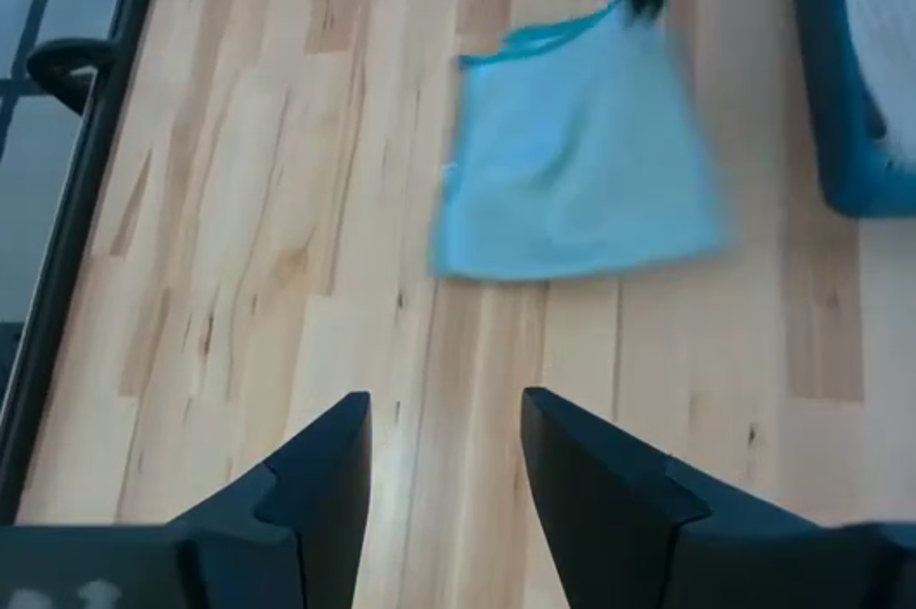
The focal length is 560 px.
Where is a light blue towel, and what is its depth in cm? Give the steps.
Location: (584, 196)
Endpoints: (446, 170), (696, 122)
Size in the image = √((696 - 446)² + (170 - 122)²) = 255 px
Actual size ≈ 17.1 cm
Depth = focal length × actual size / size in the image = 560 × 17.1 / 255 = 37.6 cm
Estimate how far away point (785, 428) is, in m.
0.319
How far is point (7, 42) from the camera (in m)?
1.938
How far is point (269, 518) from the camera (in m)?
0.060
